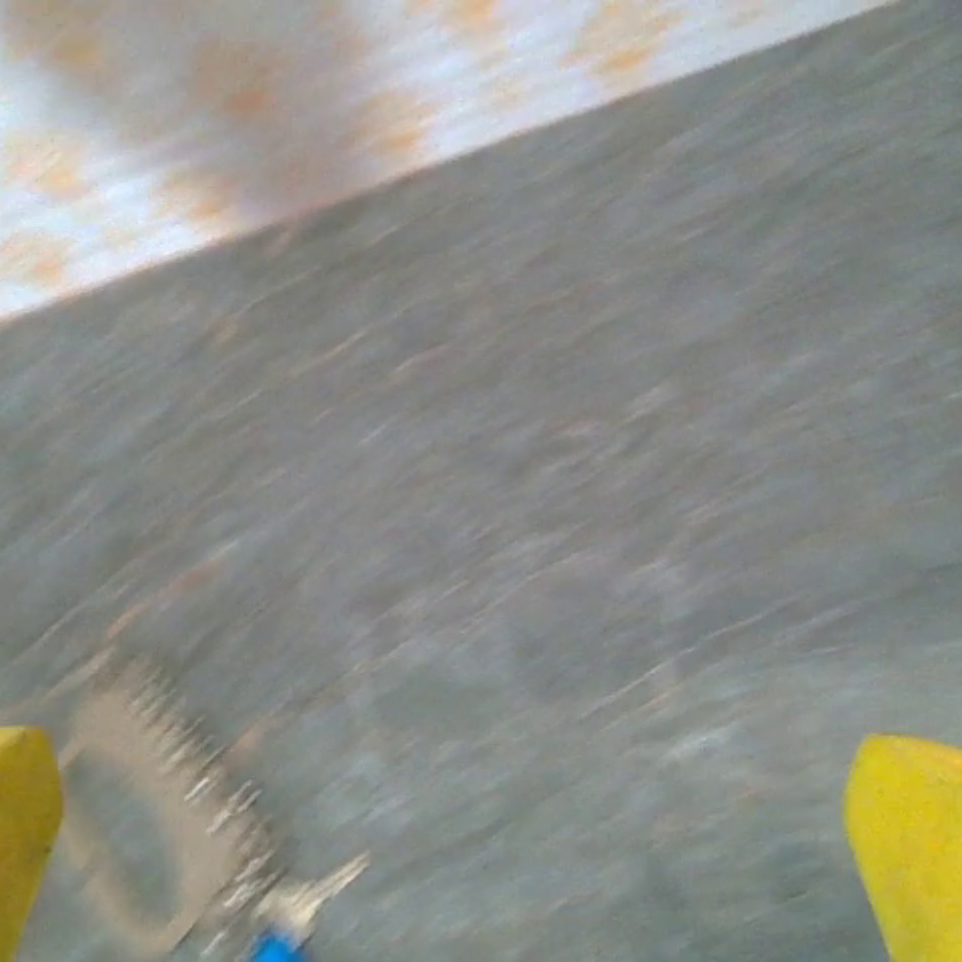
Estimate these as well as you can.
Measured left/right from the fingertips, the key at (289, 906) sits 6.8 centimeters to the left.
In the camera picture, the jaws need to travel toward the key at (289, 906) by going down.
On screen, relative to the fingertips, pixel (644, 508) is higher.
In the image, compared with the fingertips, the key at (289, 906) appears lower.
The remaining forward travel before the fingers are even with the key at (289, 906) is 14.6 centimeters.
